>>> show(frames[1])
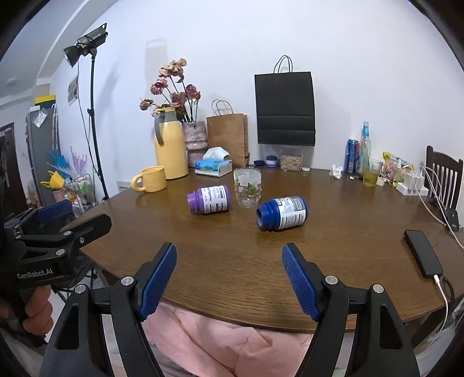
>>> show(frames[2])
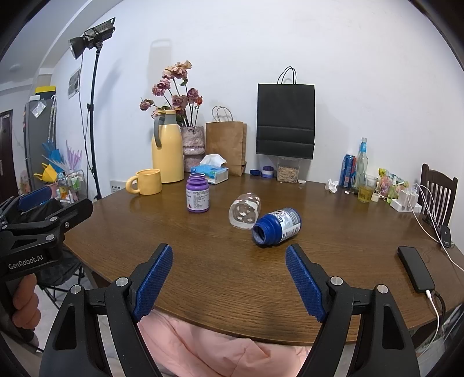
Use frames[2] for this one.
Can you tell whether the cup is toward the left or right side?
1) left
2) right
2)
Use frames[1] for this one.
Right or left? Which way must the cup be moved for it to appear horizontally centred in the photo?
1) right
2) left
1)
